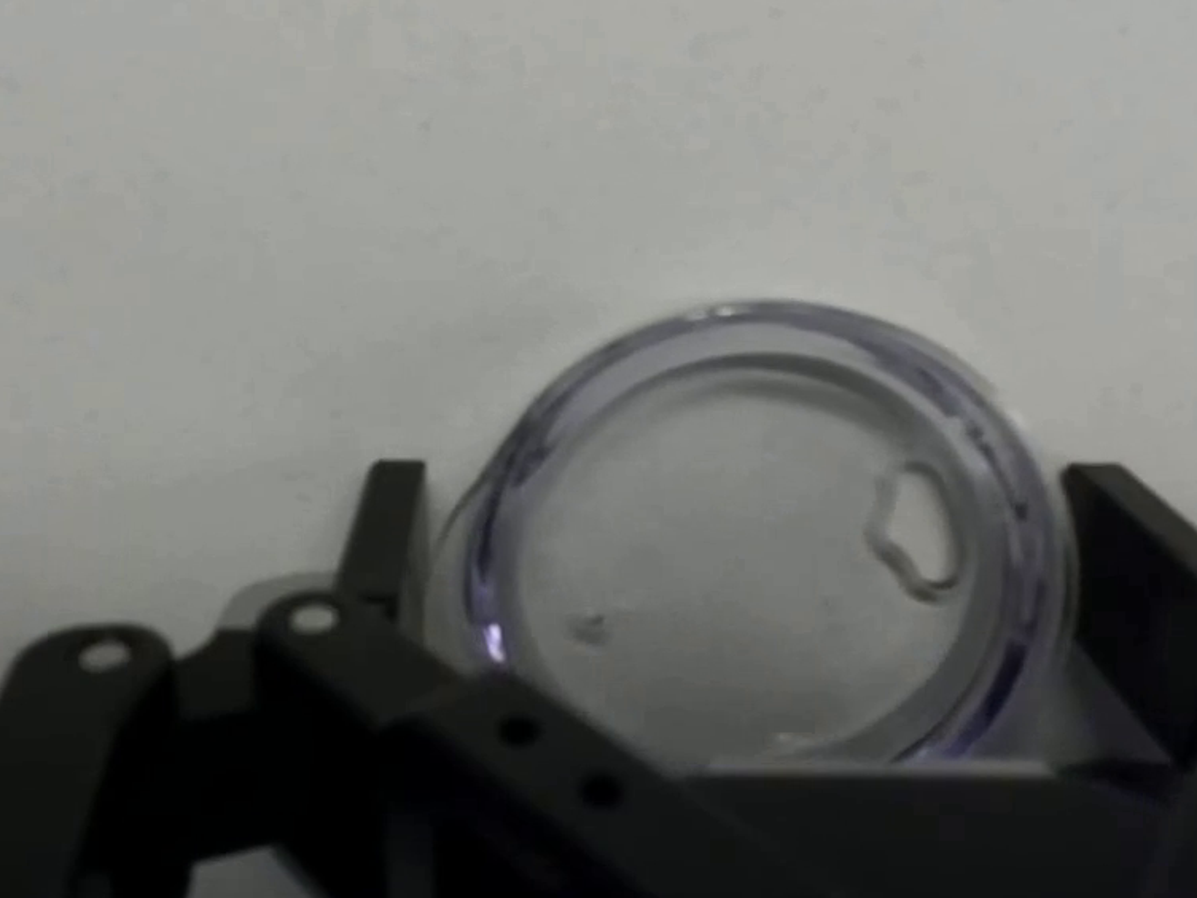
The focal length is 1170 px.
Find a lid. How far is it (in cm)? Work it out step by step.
Position in the image: (756, 558)
Endpoints: (444, 545), (1063, 521)
Size in the image = sqrt((1063 - 444)**2 + (545 - 521)**2) = 619 px
Real size ~ 8.2 cm
Depth = focal length * real size / size in the image = 1170 * 8.2 / 619 = 15.5 cm
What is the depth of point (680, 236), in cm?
15.0
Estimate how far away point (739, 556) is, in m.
0.160
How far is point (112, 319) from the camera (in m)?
0.156
